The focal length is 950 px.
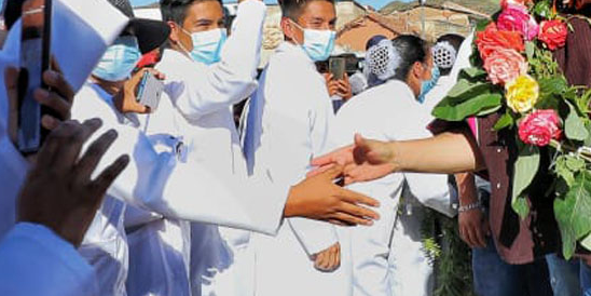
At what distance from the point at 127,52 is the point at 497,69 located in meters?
1.42

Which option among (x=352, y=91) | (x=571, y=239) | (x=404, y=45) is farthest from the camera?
(x=352, y=91)

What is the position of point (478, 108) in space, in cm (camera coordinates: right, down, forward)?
(64, -14, 327)

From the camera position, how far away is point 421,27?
3929cm

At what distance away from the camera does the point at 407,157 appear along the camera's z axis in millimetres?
3185

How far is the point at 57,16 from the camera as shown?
192cm

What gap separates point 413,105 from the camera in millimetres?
5856

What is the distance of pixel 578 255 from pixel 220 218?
4.03 ft

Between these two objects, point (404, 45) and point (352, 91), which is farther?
point (352, 91)

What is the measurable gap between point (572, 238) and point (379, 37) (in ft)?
19.6

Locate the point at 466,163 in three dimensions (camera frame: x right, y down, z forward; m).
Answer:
(0.60, 0.06, 3.33)

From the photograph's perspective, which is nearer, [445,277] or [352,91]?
[445,277]

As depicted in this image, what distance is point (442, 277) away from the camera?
246 inches

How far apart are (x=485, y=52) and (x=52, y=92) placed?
6.16ft

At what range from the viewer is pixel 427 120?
230 inches

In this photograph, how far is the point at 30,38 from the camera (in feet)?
5.98

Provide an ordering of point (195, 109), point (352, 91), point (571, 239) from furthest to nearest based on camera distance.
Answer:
point (352, 91)
point (195, 109)
point (571, 239)

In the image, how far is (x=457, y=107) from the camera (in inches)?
131

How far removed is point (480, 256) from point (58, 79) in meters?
4.44

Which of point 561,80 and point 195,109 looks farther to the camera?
point 195,109

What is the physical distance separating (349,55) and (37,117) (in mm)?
8837

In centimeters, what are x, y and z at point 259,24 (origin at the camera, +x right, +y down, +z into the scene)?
(-17, -59, 453)

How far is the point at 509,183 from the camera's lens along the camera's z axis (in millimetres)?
3243
